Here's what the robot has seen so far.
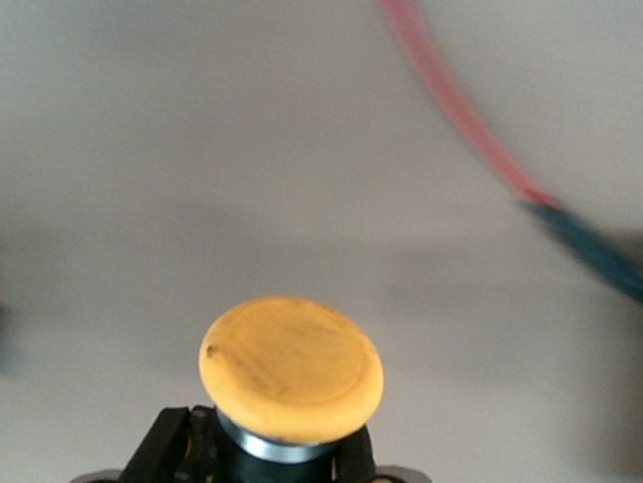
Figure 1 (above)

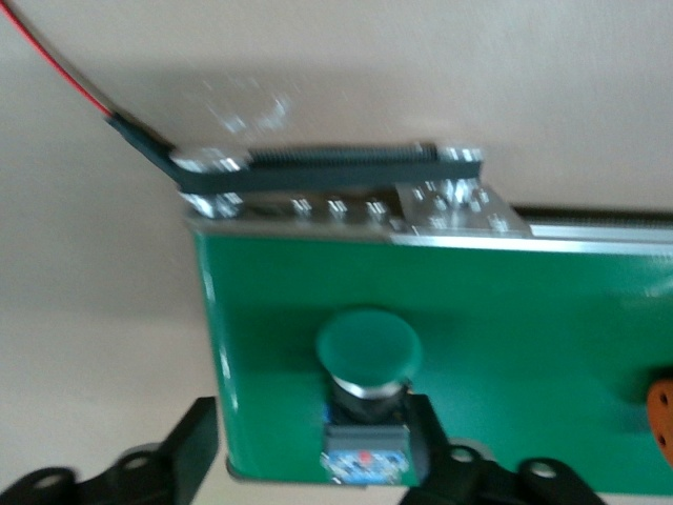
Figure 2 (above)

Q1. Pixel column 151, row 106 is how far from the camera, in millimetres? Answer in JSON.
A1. {"value_mm": 200}

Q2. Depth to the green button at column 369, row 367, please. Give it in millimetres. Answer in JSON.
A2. {"value_mm": 162}

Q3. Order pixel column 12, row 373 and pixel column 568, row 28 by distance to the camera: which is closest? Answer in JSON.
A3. {"value": "pixel column 568, row 28"}

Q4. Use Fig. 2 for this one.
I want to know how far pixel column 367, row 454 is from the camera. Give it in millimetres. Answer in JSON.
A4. {"value_mm": 176}

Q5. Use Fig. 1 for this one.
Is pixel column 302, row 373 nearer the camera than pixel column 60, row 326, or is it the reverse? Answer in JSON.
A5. {"value": "pixel column 302, row 373"}

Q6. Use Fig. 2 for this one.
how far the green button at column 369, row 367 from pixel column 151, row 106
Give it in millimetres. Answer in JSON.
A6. {"value_mm": 163}

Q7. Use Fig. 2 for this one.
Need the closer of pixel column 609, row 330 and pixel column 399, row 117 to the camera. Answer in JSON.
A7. {"value": "pixel column 609, row 330"}

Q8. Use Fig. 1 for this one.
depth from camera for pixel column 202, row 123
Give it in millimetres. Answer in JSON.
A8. {"value_mm": 210}

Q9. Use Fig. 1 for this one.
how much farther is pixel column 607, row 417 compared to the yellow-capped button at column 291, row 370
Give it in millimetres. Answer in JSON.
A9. {"value_mm": 121}

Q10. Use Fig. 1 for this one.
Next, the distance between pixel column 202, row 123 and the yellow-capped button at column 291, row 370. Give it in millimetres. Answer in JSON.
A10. {"value_mm": 115}

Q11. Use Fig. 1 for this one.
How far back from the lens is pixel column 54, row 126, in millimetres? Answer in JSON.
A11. {"value_mm": 219}

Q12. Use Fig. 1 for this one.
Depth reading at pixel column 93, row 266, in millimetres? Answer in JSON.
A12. {"value_mm": 247}

